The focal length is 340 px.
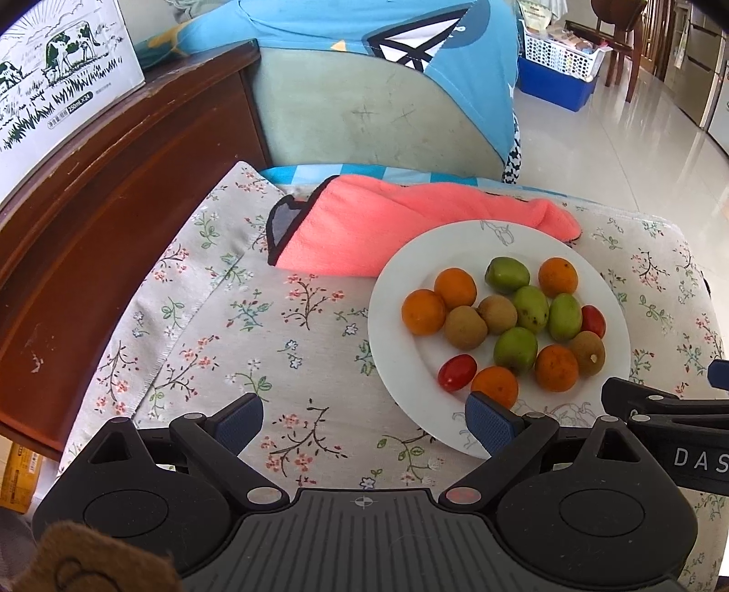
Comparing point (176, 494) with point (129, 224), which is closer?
point (176, 494)

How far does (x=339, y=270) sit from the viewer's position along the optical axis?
0.277 metres

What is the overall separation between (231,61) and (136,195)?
18.2cm

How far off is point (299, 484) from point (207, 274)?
0.677ft

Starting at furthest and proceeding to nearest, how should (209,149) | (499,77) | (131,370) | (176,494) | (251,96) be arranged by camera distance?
(251,96), (209,149), (499,77), (131,370), (176,494)

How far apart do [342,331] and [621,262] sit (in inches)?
11.18

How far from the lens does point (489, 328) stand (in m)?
0.221

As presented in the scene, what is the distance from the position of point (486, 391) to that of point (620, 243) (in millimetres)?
257

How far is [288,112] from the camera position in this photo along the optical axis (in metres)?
0.372

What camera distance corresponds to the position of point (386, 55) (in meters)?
0.276

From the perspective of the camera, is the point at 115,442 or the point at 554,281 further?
the point at 554,281

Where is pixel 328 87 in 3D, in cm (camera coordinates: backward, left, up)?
(-33.0, 4.2, 26.5)

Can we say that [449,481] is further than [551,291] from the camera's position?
No

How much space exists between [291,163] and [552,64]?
59.33 inches

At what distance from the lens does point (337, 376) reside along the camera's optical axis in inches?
9.18

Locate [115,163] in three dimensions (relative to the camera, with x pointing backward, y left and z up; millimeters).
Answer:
(-207, 209, 127)

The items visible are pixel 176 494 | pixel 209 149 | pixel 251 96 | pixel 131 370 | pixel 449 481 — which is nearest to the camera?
pixel 176 494

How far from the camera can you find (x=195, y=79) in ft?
0.787

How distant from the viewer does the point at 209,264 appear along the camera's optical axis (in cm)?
29.6

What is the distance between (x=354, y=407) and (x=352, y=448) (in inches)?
1.10

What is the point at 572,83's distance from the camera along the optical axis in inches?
42.76

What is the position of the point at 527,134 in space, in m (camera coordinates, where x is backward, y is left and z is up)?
(-1.067, -0.625, 0.698)

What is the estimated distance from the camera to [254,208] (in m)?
0.351
